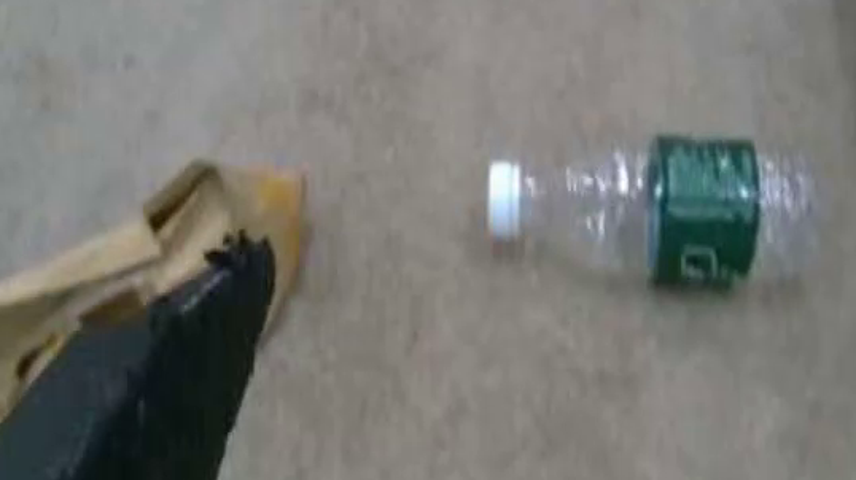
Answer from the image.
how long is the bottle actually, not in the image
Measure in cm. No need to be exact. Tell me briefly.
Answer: around 17 cm
